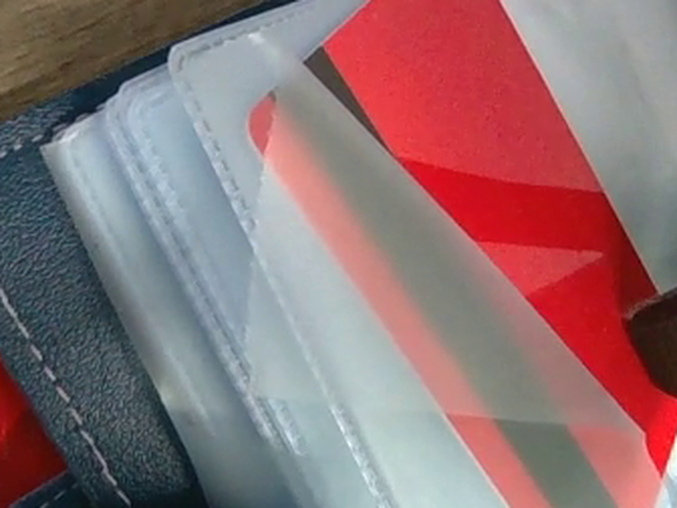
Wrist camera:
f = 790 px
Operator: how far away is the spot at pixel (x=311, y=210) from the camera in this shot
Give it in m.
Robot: 0.089
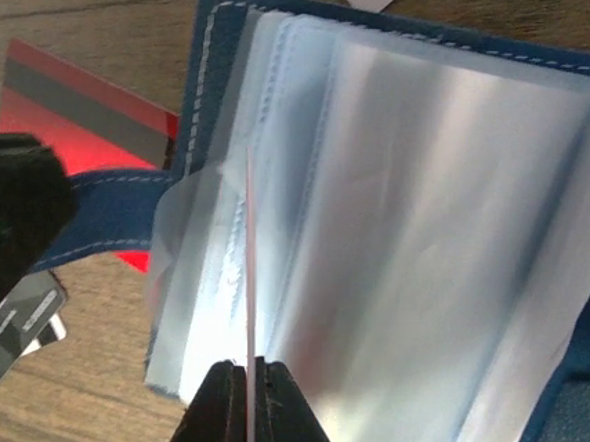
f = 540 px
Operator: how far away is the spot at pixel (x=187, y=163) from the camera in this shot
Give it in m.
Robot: 0.111
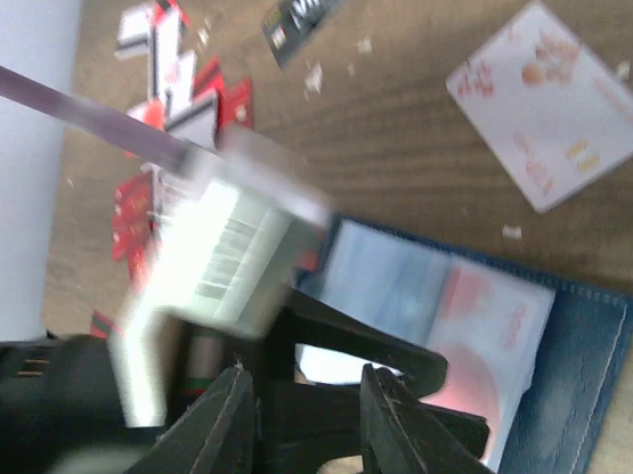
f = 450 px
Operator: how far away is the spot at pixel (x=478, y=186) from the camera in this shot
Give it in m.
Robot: 0.220
